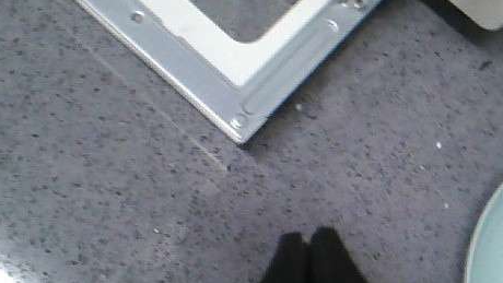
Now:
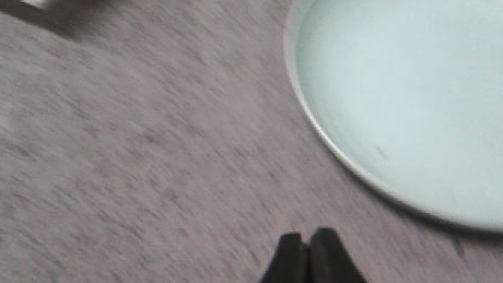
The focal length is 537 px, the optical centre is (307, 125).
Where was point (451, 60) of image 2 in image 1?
out of view
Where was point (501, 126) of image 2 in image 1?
out of view
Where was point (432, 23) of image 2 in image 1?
out of view
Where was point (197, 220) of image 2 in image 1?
out of view
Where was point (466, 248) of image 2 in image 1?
out of view
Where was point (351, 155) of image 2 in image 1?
out of view
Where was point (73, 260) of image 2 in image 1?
out of view
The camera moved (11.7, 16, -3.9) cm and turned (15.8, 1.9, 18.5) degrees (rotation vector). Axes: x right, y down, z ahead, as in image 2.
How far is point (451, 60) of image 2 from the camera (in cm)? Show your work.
In image 1: out of view, so can't triangulate
Depth by eye ~ 35.0 cm
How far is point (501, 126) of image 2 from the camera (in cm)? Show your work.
In image 1: out of view, so can't triangulate
Depth by eye ~ 32.2 cm
